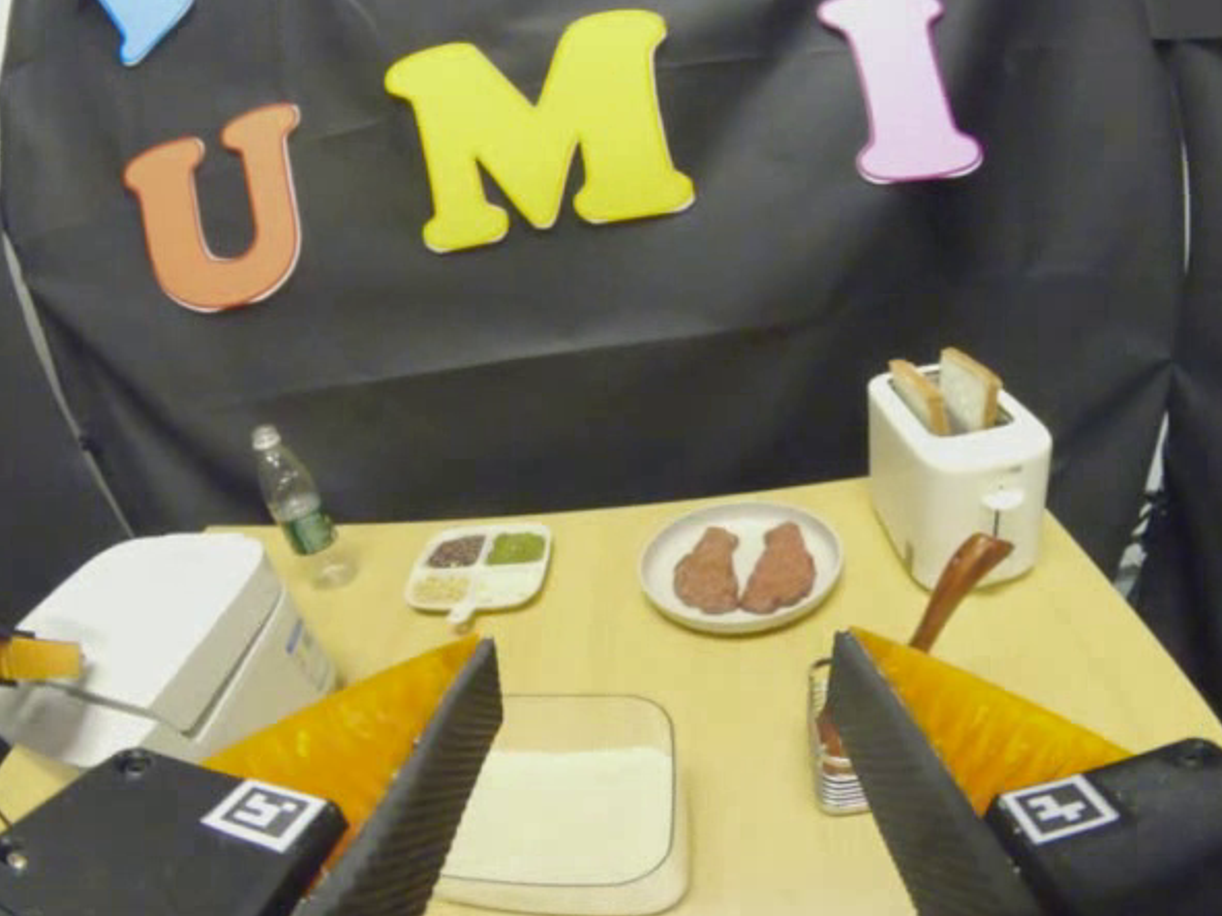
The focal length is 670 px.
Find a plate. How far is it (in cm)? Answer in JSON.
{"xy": [747, 517], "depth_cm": 71.6}
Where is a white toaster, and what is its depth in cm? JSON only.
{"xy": [958, 486], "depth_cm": 49.6}
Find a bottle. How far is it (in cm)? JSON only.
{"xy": [286, 482], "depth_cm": 63.7}
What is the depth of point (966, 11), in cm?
69.6
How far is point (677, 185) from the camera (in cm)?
80.1
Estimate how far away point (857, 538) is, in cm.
65.7
